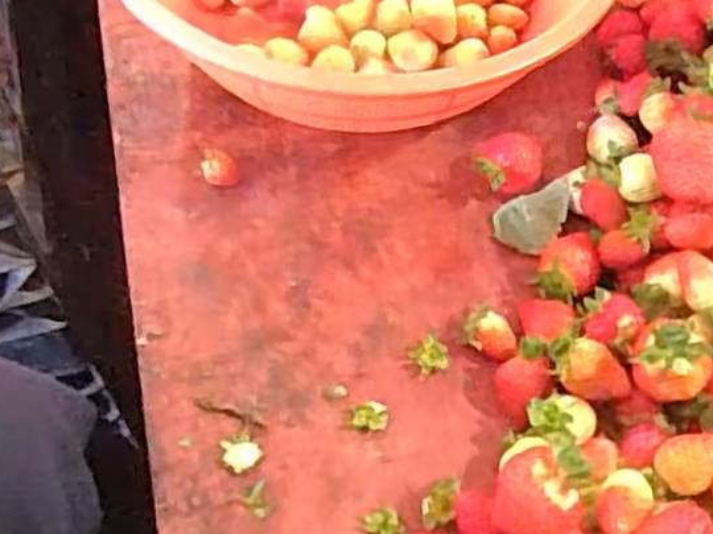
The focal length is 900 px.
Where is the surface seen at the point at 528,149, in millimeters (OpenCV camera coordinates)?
(93, -63, 471)

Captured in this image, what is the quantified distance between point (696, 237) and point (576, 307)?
66mm

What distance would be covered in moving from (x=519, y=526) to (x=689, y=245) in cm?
15.0

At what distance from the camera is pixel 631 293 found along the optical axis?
1.382 feet

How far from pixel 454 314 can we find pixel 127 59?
241 millimetres

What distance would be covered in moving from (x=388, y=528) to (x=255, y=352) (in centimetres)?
10.3

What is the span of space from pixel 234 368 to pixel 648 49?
0.931 ft

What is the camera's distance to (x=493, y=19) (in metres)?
0.528

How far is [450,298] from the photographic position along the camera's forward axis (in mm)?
457

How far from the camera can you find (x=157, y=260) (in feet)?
1.514

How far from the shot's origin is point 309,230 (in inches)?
18.48

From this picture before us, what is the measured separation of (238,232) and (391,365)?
0.347 feet

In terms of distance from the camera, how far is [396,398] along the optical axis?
0.428m

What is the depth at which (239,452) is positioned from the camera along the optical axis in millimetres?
414

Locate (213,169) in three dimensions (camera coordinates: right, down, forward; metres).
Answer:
(-0.076, -0.053, 0.484)

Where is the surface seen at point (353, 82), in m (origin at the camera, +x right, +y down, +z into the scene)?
(-0.001, -0.083, 0.395)

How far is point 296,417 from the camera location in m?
0.426

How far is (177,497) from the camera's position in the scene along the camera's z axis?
406 mm
